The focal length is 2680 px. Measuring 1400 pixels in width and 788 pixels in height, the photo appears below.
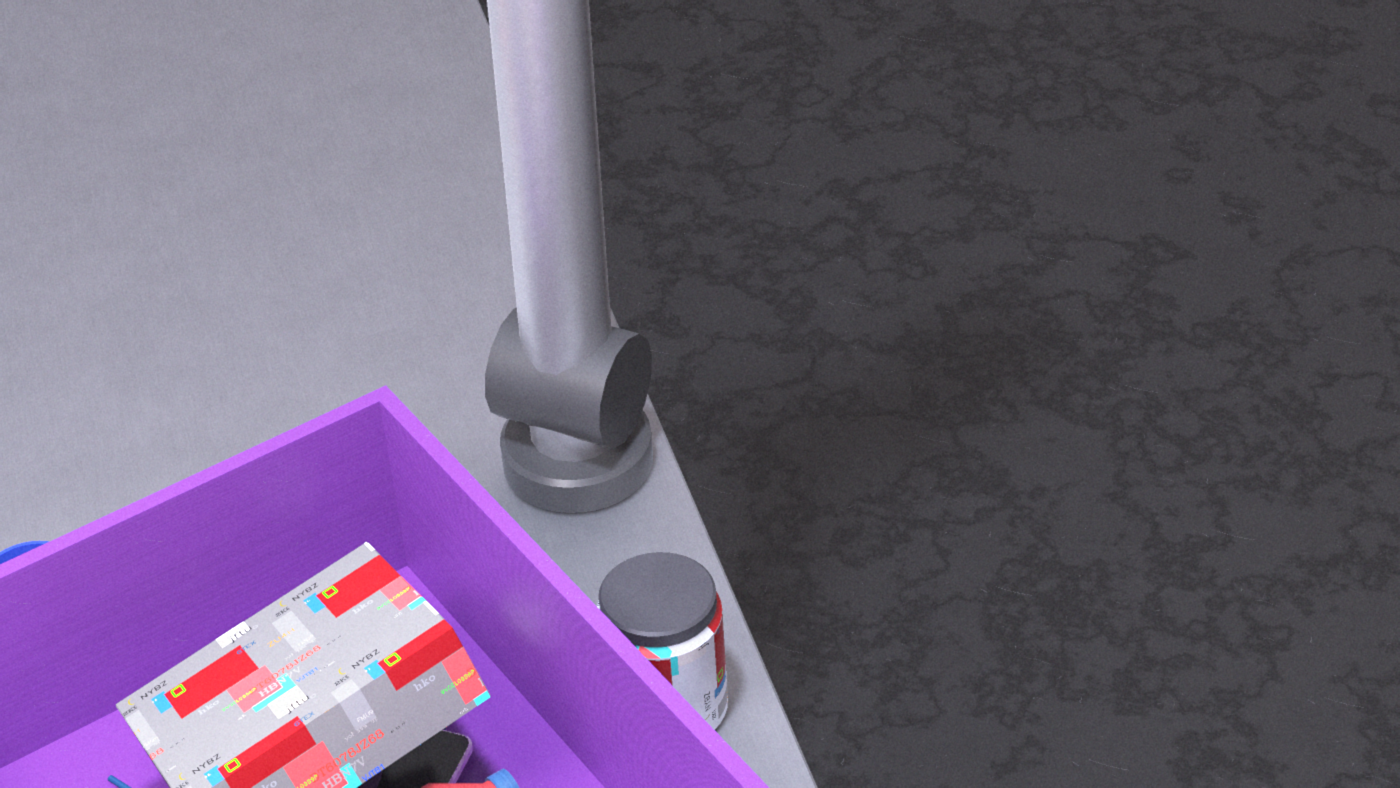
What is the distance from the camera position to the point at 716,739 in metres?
1.673

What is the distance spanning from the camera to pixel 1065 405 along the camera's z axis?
3.391m

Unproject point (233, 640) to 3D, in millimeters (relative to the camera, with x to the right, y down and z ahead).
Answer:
(-314, 166, 1805)

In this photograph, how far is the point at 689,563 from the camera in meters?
1.864

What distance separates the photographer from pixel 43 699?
6.218 ft

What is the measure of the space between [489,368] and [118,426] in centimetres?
34.9

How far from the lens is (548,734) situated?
6.251 ft

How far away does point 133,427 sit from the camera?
85.87 inches

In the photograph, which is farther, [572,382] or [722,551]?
[722,551]

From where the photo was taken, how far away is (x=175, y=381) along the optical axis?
2222 mm

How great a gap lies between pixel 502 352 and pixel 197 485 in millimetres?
273

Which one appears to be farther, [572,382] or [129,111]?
[129,111]

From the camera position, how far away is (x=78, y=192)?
2428 mm

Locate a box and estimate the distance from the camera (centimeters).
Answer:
[310, 687], 171.8 centimeters

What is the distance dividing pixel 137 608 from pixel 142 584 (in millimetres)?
21

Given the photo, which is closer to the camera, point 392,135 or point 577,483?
point 577,483

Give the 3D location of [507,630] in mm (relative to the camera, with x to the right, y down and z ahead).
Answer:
(-136, 168, 1902)

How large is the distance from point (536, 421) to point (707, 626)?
0.280 metres
